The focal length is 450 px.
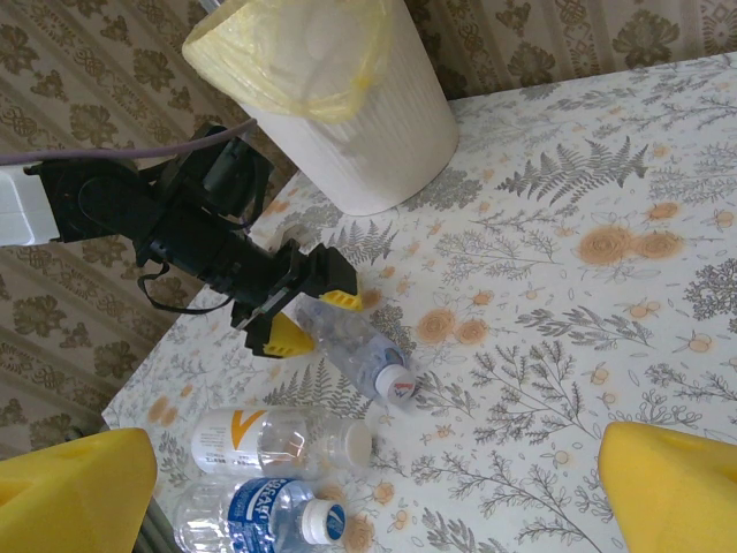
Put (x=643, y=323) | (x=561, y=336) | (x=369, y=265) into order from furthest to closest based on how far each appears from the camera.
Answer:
(x=369, y=265)
(x=561, y=336)
(x=643, y=323)

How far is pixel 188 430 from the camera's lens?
1.857ft

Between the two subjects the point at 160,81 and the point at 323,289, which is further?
the point at 160,81

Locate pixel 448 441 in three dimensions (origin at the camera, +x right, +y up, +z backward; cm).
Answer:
(6.3, -13.6, -36.8)

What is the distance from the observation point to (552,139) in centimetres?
53.2

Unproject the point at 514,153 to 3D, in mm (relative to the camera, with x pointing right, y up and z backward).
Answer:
(176, 152, -556)

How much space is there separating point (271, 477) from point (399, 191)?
382 millimetres

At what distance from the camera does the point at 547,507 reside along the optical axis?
0.984 ft

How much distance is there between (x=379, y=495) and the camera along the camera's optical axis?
0.37m

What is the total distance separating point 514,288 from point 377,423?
181 mm

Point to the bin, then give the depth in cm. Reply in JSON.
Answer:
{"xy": [369, 127], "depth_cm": 52.8}

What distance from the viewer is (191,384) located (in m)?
0.63

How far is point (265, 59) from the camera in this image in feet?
1.51

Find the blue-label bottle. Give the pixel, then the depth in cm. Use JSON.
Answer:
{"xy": [258, 516], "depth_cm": 34.4}

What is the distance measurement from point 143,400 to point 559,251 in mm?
613

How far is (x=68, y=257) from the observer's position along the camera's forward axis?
0.71 metres

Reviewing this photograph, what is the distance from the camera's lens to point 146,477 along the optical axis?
0.301 ft

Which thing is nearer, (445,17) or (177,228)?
(177,228)

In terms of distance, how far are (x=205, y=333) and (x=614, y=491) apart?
0.68m

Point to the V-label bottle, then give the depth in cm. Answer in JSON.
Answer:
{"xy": [275, 440], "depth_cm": 39.3}
